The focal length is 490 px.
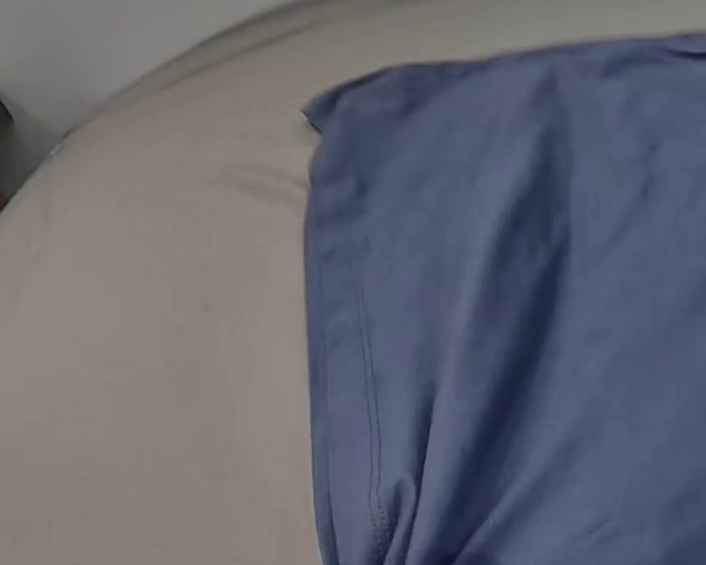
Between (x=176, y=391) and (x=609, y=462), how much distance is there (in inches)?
8.18

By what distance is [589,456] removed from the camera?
0.139 meters

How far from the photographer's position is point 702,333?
6.42 inches

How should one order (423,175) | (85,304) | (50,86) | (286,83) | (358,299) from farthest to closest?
(50,86) > (286,83) > (85,304) > (423,175) > (358,299)

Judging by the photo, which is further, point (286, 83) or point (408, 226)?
point (286, 83)

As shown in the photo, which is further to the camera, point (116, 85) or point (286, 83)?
point (116, 85)

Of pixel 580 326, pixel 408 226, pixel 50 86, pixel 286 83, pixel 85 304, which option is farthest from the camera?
pixel 50 86

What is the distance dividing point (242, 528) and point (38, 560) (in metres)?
0.129

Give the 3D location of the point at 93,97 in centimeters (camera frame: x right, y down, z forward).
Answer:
(-70.4, -55.2, 123.4)

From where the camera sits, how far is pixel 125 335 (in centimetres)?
30.4

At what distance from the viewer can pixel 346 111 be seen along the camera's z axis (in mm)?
399

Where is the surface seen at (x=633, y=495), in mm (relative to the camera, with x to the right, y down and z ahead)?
(86, 60, 124)

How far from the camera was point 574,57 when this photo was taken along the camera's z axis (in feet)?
1.281

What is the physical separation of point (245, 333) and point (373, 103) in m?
0.235

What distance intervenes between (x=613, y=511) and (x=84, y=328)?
1.145ft

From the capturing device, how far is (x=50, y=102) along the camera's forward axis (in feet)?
4.006

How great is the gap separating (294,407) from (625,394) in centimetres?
13.6

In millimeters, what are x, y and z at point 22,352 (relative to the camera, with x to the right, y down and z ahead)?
(-272, 39, 351)

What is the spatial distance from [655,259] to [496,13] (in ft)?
1.875

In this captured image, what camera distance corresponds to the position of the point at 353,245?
10.60 inches

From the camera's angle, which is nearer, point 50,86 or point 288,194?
point 288,194

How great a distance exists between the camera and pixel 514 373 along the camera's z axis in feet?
0.553

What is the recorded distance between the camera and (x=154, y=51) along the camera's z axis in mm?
1179
